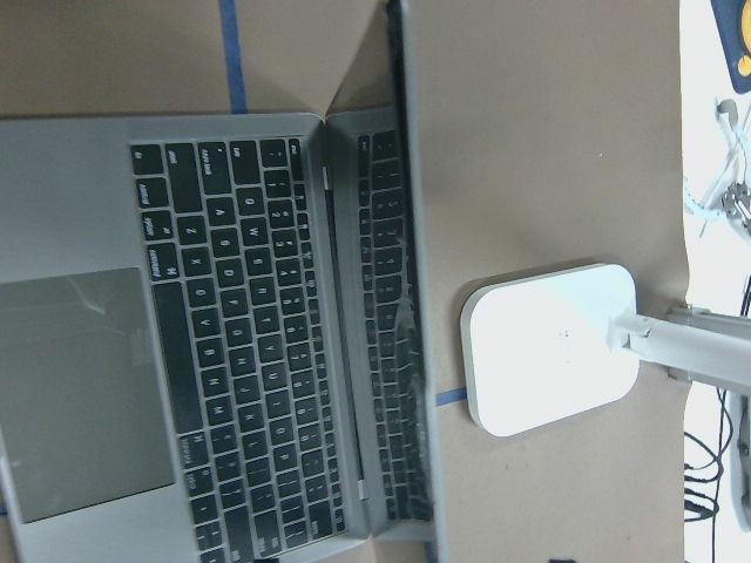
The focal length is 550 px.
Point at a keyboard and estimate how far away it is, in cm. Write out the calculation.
Location: (223, 202)
Opposite edges: (164, 356), (322, 336)
Apparent span = √((322 − 164)² + (356 − 336)²) = 159 px
Actual span ≈ 10.1 cm
Depth = focal length × actual span ÷ apparent span = 550 × 10.1 ÷ 159 = 34.9 cm
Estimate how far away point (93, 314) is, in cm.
31.6
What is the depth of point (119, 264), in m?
0.319
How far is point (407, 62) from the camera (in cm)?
16.3
